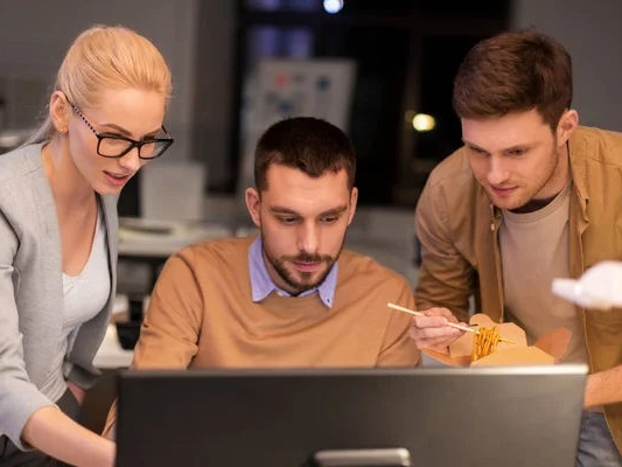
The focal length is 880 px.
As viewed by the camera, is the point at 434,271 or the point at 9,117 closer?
the point at 434,271

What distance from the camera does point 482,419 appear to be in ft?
3.42

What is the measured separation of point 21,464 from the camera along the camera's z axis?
173 cm

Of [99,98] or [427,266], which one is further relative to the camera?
[427,266]

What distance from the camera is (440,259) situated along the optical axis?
6.74 feet

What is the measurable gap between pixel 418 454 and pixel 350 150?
862mm

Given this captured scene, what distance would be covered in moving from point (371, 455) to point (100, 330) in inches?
37.9

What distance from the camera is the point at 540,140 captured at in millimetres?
1653

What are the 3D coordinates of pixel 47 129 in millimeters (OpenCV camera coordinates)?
(-512, -203, 1695)

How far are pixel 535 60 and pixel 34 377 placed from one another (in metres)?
1.12

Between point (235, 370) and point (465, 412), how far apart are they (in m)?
0.28

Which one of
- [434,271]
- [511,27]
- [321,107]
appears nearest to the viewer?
[434,271]

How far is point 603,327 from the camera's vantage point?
1.83m

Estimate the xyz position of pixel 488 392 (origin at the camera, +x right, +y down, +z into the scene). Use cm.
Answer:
(21, 19, 103)

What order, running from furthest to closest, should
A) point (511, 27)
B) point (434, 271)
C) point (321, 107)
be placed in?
point (511, 27) > point (321, 107) > point (434, 271)

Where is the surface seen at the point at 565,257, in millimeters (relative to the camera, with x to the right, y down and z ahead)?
(534, 50, 1852)

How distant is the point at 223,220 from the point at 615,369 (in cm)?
678

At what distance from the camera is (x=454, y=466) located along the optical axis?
1.05 m

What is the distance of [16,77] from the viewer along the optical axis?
23.7ft

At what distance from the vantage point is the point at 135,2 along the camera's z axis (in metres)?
7.75

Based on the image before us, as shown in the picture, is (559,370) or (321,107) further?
(321,107)

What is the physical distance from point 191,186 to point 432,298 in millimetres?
4652

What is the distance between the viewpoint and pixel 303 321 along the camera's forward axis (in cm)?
180
